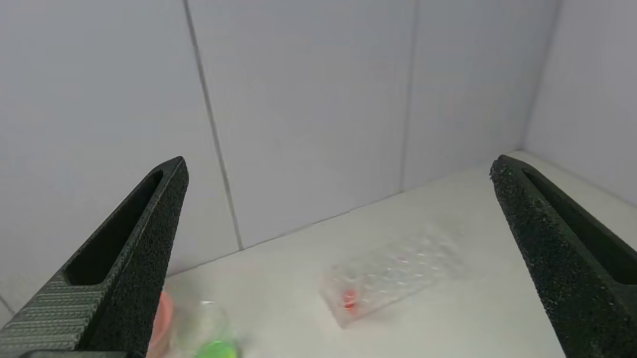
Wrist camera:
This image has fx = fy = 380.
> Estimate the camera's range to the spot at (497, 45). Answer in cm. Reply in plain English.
Seen from the camera, the spot at (497, 45) lies at a depth of 81.2 cm.
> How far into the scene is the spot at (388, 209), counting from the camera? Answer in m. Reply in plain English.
Looking through the camera, the spot at (388, 209) is about 0.882 m away.
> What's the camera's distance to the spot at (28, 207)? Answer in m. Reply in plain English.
The range from the camera to the spot at (28, 207) is 0.555 m.
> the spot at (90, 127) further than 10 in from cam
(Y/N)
Y.
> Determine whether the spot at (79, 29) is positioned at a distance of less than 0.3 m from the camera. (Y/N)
N.
